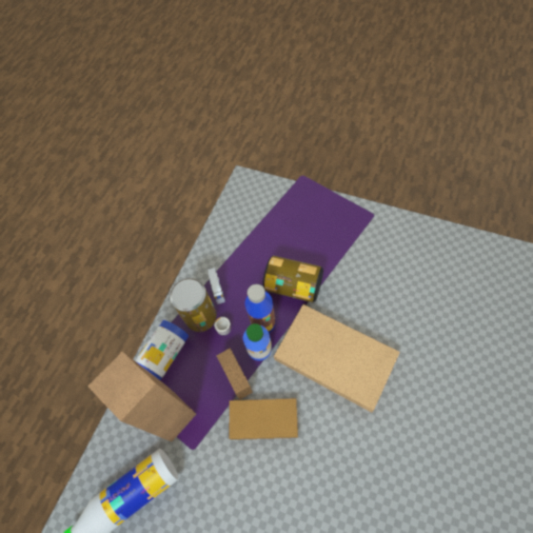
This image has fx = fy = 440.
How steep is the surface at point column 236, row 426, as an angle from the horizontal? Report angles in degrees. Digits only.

0

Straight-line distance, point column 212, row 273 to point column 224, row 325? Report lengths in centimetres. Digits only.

11

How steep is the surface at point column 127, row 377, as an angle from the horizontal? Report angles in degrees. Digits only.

0

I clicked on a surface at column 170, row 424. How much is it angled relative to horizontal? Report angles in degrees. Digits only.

90

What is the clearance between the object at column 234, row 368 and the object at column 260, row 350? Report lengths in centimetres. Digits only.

3

